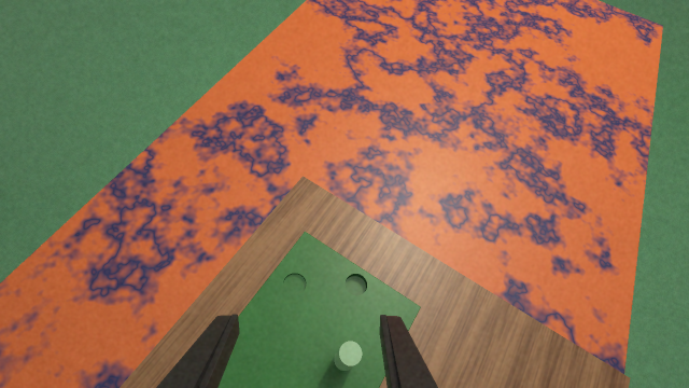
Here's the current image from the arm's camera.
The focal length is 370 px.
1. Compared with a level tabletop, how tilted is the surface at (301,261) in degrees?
0 deg
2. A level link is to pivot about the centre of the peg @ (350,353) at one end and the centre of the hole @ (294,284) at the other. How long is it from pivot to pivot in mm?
75 mm
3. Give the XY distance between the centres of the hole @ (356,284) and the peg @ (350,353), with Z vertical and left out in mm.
63 mm
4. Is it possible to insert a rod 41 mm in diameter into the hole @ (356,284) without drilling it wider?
nope
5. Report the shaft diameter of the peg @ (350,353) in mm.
17 mm
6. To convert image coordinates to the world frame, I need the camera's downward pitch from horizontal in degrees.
60 deg
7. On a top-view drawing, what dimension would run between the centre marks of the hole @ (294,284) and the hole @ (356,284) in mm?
55 mm
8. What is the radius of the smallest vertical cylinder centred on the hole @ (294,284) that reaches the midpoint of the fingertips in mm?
72 mm
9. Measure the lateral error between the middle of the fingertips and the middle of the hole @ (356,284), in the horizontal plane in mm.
85 mm
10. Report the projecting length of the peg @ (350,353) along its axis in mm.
41 mm
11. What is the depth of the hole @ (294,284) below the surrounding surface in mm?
3 mm
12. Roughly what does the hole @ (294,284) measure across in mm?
21 mm
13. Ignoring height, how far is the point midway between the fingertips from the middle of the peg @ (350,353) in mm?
35 mm
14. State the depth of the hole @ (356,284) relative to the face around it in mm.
7 mm
